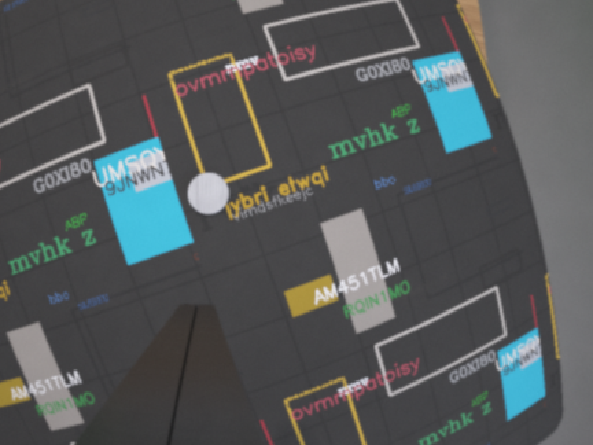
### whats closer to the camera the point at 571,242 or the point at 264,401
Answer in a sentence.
The point at 264,401 is the nearer one.

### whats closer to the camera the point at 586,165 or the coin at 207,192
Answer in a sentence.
The coin at 207,192 is the nearer one.

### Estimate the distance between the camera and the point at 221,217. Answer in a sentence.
I'd say 0.202 metres.

